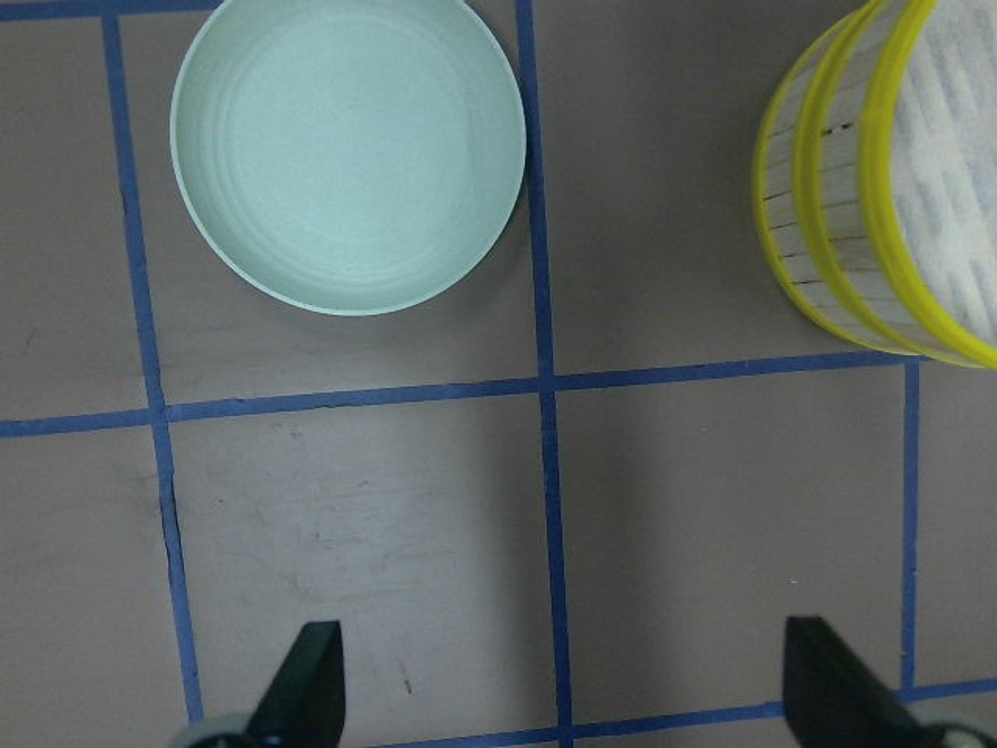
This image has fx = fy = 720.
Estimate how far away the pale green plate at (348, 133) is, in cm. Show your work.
True span ≈ 19.9 cm
Edge pixels: (173, 157), (524, 157)
Apparent span = 524 - 173 = 351 px
Depth = focal length × true span / apparent span = 720 × 19.9 / 351 = 40.8 cm
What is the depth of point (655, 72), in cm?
43.9
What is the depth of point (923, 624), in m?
0.496
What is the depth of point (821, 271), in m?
0.401
